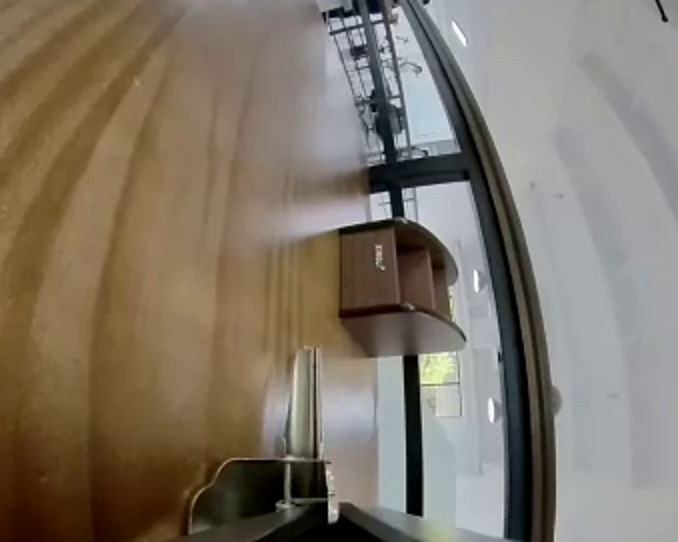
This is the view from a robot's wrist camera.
**Which object lies further away from the lens, the spot at pixel <539, 445> or the point @ <395, 285>?**
The spot at pixel <539, 445>, it's more distant.

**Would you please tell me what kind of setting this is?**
It is an indoor room with a shiny brown wood-look floor and large dark-framed glass panels.

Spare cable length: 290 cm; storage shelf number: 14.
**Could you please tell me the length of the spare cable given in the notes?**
290 cm

**Of the spot at pixel <173, 187> and the spot at pixel <419, 241>, which is a longer way from the camera?**
Looks like the spot at pixel <419, 241>.

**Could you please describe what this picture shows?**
It is a sideways view of an indoor space with a shiny wooden floor, a brown wooden cabinet with open compartments, dark-framed glass panels, a white wall or ceiling surface, and part of a gripper at the bottom edge.

**Estimate the camera's range to the spot at pixel <81, 265>.**
Somewhere near 6.2 cm.

